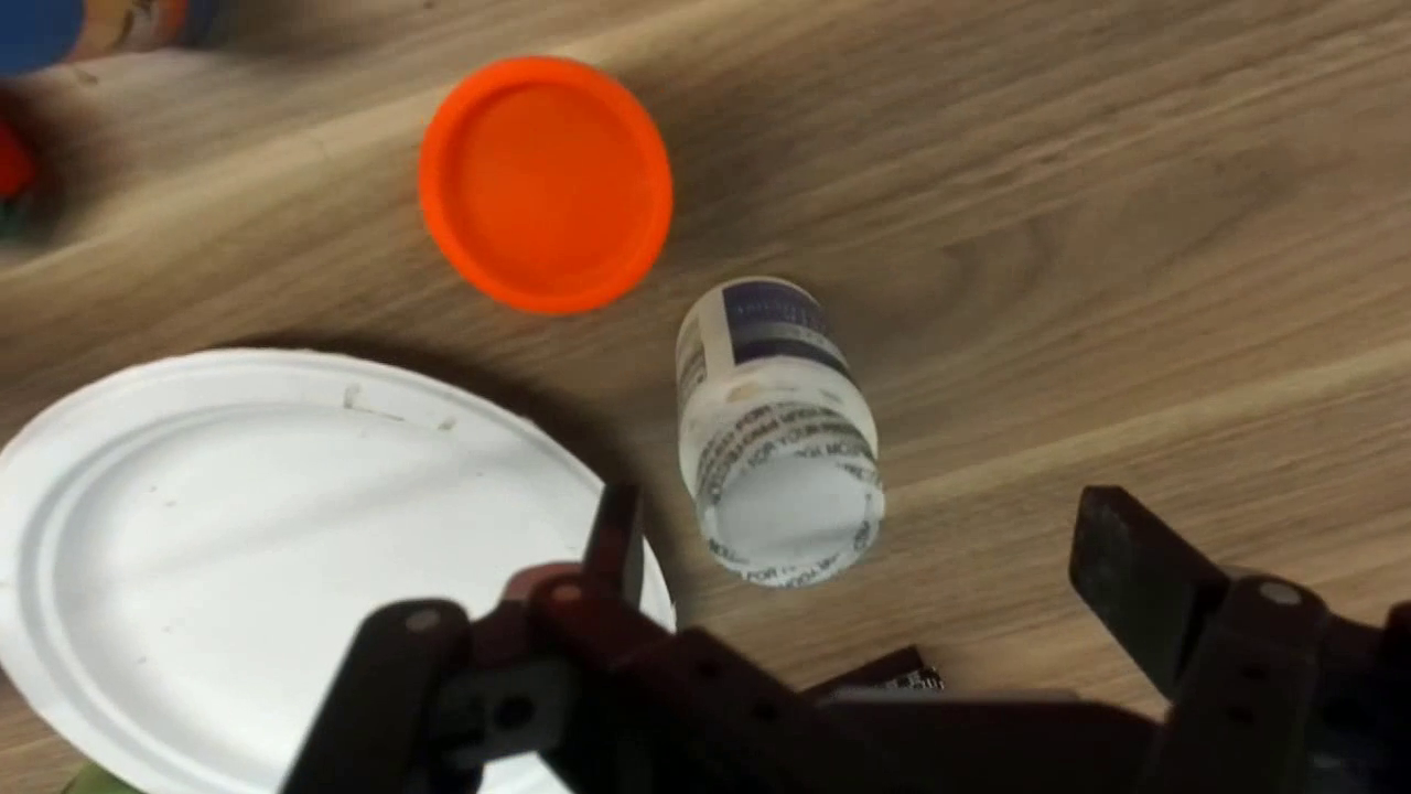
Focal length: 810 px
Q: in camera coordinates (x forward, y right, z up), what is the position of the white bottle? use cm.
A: (16.4, 1.4, -1.5)
